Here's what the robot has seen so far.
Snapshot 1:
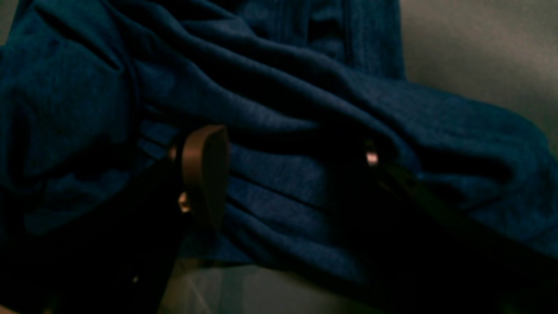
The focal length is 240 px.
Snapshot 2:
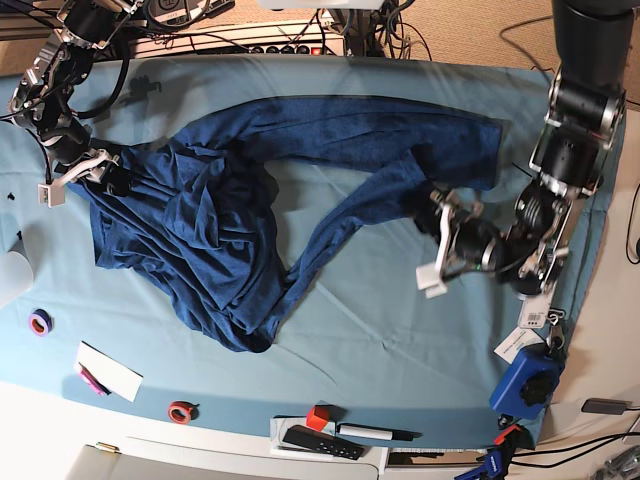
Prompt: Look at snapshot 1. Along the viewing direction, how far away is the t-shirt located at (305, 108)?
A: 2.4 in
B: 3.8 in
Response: B

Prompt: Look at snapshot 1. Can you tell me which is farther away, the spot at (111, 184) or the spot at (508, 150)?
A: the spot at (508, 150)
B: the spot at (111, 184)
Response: B

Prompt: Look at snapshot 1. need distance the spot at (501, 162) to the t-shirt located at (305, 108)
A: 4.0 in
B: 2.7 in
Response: B

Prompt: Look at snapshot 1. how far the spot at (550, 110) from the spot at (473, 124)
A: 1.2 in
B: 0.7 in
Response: A

